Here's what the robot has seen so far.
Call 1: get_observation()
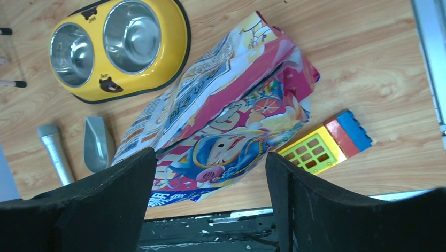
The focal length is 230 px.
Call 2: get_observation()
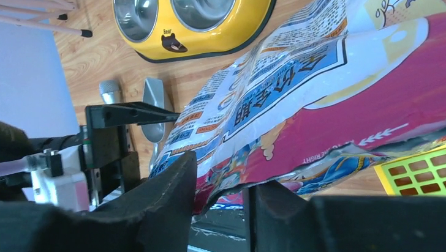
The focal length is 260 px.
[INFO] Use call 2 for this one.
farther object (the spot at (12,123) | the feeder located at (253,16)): The spot at (12,123).
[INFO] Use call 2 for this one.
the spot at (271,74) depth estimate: 15.2 cm.
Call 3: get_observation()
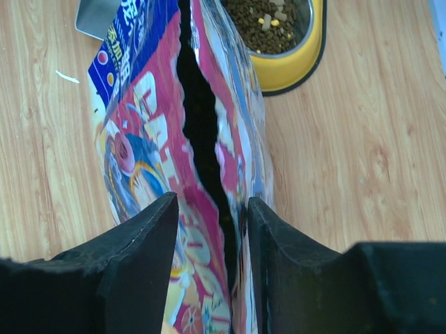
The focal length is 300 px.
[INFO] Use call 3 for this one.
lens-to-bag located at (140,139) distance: 18.7 cm.
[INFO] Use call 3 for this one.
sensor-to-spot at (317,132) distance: 45.6 cm.
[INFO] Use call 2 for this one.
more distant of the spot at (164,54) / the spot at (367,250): The spot at (164,54).
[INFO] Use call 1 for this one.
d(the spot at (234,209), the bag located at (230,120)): 34.7 cm.
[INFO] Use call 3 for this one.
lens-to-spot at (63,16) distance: 40.6 cm.
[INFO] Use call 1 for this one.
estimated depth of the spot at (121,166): 10.9 cm.
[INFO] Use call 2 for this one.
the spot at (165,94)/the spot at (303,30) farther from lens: The spot at (165,94).
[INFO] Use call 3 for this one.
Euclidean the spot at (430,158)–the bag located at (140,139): 49.2 cm.
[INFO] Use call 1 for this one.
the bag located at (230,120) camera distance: 18.3 cm.
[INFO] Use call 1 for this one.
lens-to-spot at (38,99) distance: 63.0 cm.
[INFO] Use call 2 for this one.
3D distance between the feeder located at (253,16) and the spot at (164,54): 20.4 cm.
